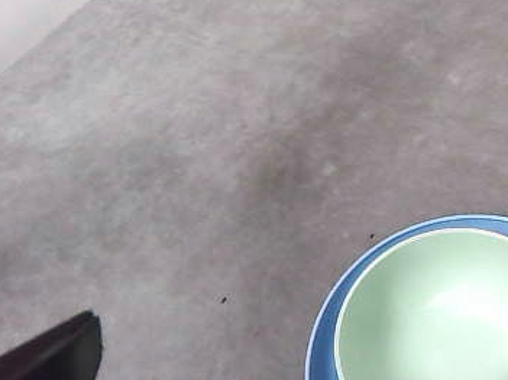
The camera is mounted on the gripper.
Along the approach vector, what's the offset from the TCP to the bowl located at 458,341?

24.2 cm in the pointing direction.

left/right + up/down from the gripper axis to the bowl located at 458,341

Move 7.4 cm to the right and 17.6 cm down.

